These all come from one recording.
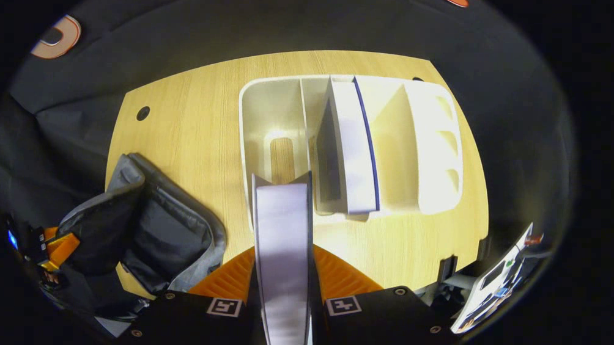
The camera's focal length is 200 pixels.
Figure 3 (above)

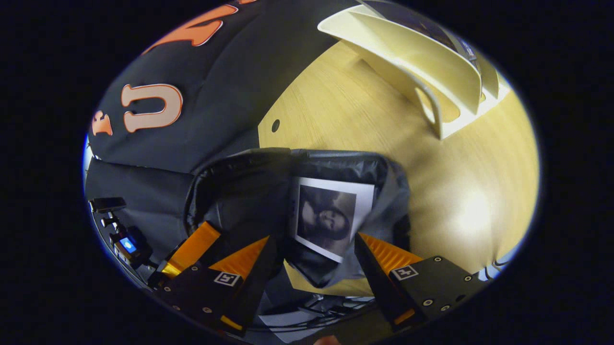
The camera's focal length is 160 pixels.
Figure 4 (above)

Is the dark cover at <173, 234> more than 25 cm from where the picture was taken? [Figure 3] Yes
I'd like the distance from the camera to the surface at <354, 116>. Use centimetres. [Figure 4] About 28.3 cm
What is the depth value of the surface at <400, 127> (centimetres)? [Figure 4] About 21.2 cm
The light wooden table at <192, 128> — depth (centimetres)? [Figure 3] About 40.4 cm
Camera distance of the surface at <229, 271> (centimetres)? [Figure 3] About 10.0 cm
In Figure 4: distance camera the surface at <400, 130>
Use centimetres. About 21.2 cm
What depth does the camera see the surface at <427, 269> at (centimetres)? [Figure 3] About 34.6 cm
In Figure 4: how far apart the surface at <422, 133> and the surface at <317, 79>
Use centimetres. About 34.7 cm
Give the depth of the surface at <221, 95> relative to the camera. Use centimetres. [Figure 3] About 42.1 cm
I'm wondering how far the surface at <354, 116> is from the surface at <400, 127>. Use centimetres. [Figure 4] About 10.3 cm
